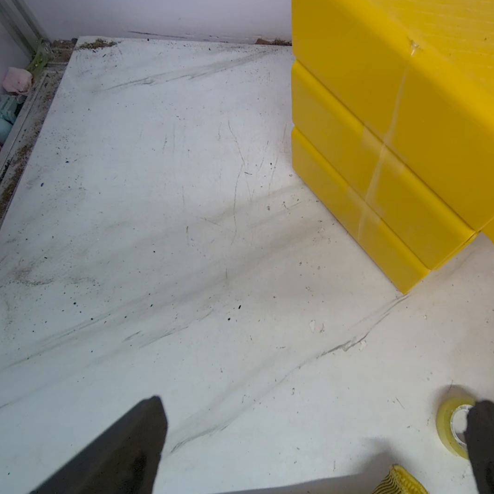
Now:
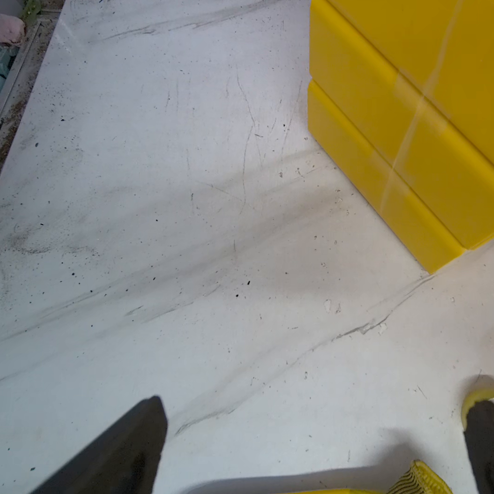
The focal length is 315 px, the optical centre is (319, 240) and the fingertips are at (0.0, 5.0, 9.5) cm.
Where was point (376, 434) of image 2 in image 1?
[359, 444]
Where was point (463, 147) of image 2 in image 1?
[418, 186]
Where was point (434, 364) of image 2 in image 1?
[409, 377]
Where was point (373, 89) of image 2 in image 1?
[345, 137]
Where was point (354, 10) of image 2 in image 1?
[327, 77]
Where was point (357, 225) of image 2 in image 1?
[337, 252]
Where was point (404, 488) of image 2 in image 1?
[384, 490]
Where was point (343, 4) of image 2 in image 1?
[317, 70]
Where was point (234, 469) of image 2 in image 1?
[226, 483]
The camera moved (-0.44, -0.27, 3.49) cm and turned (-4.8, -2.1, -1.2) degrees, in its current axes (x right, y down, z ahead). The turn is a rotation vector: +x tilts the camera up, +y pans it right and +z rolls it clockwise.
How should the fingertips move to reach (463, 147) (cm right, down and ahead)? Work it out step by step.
Same point in image 1: (418, 186)
Lens distortion: small
Without the rotation = (418, 186) rotated by (4.8, 2.1, 1.2) degrees = (434, 160)
Disparity in x = 434 - 463 = -29 px
Pixels from centre = 434 - 319 = 115 px
Depth = (focal length * move right - pixels from centre * move ahead) / disparity = (315 * (-0.44) - 115 * 3.49) / (-29) = (-138.6 - 401.35) / (-29) = -539.95 / (-29) = 18.6 cm
Right of the camera ≈ 8.5 cm
Down from the camera ≈ -5.1 cm
From the fingertips = (right, down, depth) - fingertips = (8.5, -5.1, 18.6) - (0.0, 5.0, 9.5) = (8.5, -10.1, 9.1) cm
Is that point where the fingertips would close? no
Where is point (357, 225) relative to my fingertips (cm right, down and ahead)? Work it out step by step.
Same point in image 1: (337, 252)
Lens distortion: small
Without the rotation = (337, 252) rotated by (4.8, 2.1, 1.2) degrees = (349, 226)
Disparity in x = 349 - 357 = -8 px, too small to triangulate
Estimated depth ≈ 33.3 cm
Right of the camera ≈ 3.9 cm
Down from the camera ≈ -1.4 cm
From the fingertips = (right, down, depth) - fingertips = (3.9, -1.4, 33.3) - (0.0, 5.0, 9.5) = (3.9, -6.4, 23.8) cm
Is that point where the fingertips would close? no
